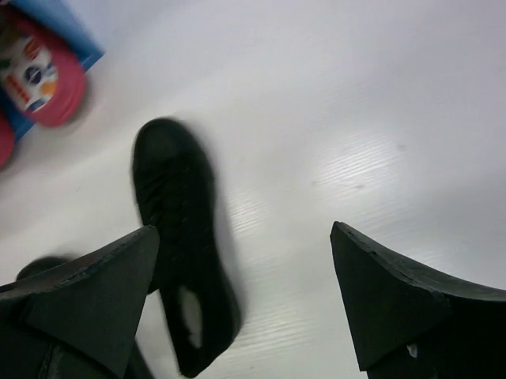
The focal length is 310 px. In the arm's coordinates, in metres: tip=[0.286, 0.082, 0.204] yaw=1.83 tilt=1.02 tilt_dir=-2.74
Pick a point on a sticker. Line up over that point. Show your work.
Sticker: at (40, 71)
Where the gripper would land: (291, 232)
Gap right in the picture: about -0.266 m
Gap up in the picture: about 0.181 m
Picture right, in the arm's axes = (cos(yaw), sin(yaw)) = (cos(1.83), sin(1.83)) = (-0.256, 0.967)
Picture up, in the arm's axes = (-sin(yaw), cos(yaw)) = (-0.967, -0.256)
Move = gap right * picture right + gap up * picture up = -0.266 * (-0.256, 0.967) + 0.181 * (-0.967, -0.256) = (-0.107, -0.304) m
Target = tip + move = (0.286, 0.082) + (-0.107, -0.304) = (0.179, -0.222) m
Length of the move = sqrt((-0.107)^2 + (-0.304)^2) = 0.322 m
Lined up before the move (within 0.02 m)? 0.322 >= 0.02, so no
